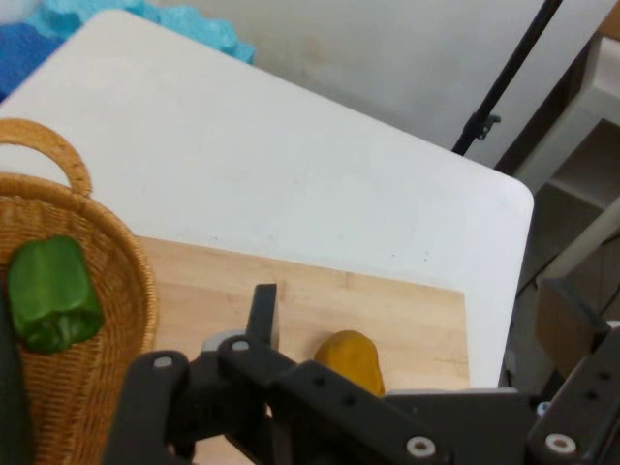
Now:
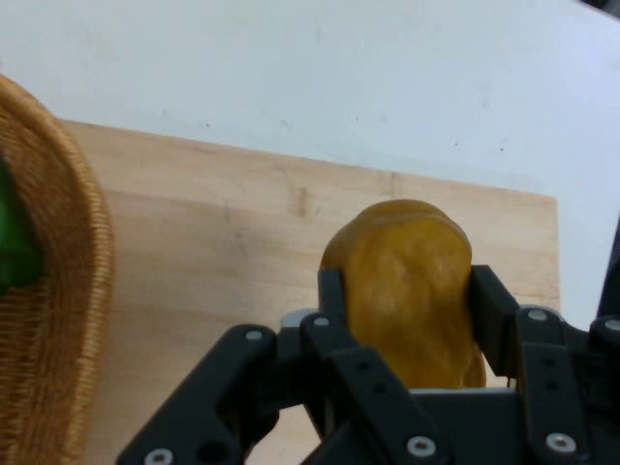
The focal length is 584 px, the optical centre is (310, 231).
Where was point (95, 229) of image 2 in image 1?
[148, 295]
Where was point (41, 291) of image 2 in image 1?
[95, 347]
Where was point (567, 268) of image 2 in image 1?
[475, 345]
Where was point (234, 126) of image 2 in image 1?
[234, 238]
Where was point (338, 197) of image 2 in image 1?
[308, 287]
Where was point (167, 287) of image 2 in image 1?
[184, 348]
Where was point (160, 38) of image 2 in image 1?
[183, 178]
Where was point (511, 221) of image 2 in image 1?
[431, 308]
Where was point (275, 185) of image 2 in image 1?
[263, 278]
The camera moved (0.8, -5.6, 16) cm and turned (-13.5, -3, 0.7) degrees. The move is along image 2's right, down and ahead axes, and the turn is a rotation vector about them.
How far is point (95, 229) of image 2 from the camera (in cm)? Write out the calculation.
Same point in image 1: (148, 295)
Lens distortion: small
Without the rotation = (148, 295) rotated by (13.5, 3, -0.7) degrees = (180, 159)
Shift in x = 180 - 95 = 85 px
Pixels from centre = 180 - 310 = -130 px
Depth = (focal length * move right - pixels from centre * move ahead) / shift = (584 * 0.8 - (-130) * 16) / 85 = (467.2 - (-2080)) / 85 = 2547.2 / 85 = 30.0 cm
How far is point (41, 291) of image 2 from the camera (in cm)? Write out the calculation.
Same point in image 1: (95, 347)
Lens distortion: small
Without the rotation = (95, 347) rotated by (13.5, 3, -0.7) degrees = (133, 209)
Shift in x = 133 - 41 = 92 px
Pixels from centre = 133 - 310 = -177 px
Depth = (focal length * move right - pixels from centre * move ahead) / shift = (584 * 0.8 - (-177) * 16) / 92 = (467.2 - (-2832)) / 92 = 3299.2 / 92 = 35.9 cm
